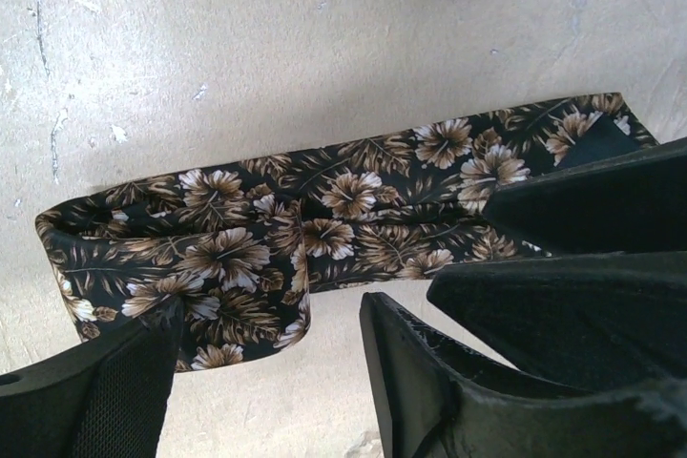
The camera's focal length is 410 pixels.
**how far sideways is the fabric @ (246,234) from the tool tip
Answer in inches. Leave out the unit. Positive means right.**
-0.5

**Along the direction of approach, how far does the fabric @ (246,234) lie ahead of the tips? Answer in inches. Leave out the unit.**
0.6

